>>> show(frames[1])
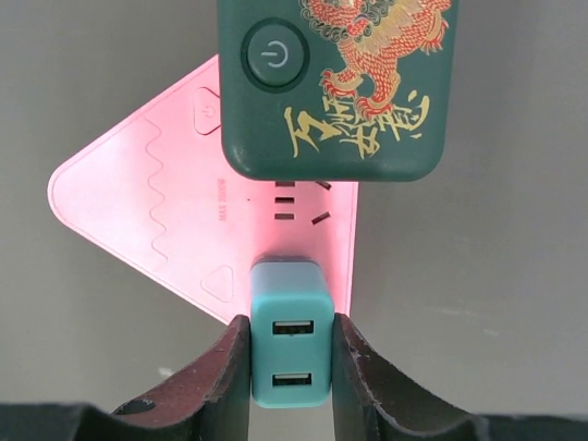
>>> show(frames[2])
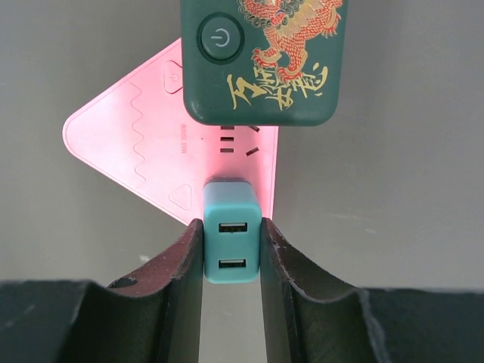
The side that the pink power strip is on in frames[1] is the left.
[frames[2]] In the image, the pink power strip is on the left.
